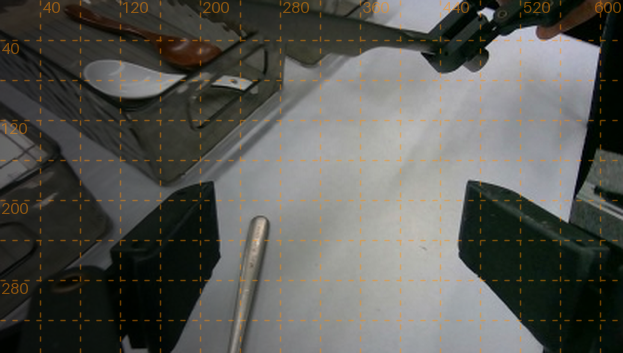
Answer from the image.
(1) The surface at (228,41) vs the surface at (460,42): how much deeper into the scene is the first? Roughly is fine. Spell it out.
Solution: eleven centimetres
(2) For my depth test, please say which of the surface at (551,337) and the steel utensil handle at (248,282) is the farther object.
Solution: the steel utensil handle at (248,282)
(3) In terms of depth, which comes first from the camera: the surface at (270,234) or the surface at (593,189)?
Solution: the surface at (270,234)
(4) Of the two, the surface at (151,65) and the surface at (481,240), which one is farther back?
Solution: the surface at (151,65)
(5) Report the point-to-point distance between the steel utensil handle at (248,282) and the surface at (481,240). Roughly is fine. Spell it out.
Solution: fifteen centimetres
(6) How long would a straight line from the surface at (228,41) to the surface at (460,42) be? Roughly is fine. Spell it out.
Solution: twenty-one centimetres
